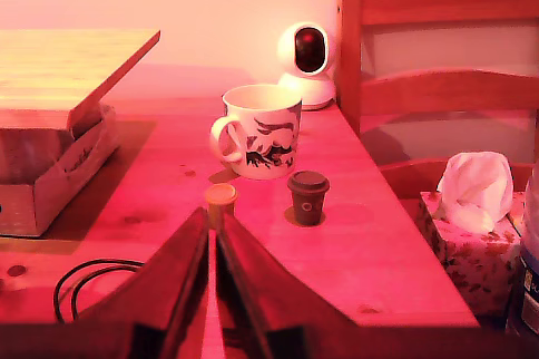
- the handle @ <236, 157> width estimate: 39 millimetres
